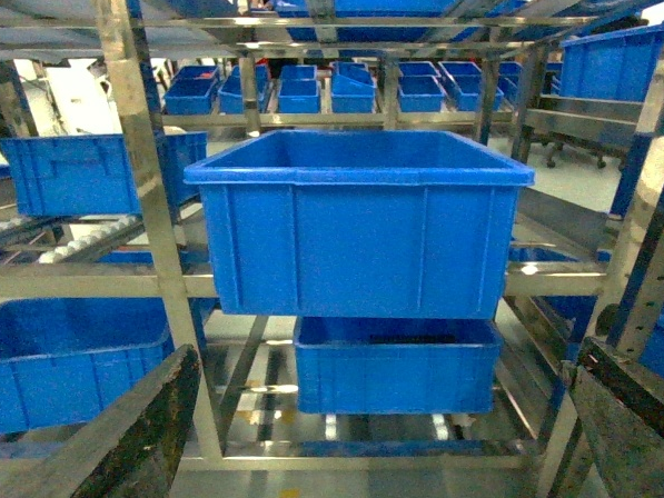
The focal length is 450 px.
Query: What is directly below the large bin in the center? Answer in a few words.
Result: a smaller blue bin
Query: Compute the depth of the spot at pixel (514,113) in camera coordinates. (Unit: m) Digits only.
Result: 1.201
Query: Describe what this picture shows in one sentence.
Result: A large blue plastic bin sits in the middle of a metal rack, with more blue bins below, beside and behind it, and dark gripper fingers at the lower corners.
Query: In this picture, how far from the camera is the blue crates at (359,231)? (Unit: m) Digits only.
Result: 0.465
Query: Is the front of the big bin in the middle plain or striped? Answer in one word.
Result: Plain
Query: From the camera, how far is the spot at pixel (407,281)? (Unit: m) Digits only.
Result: 0.484
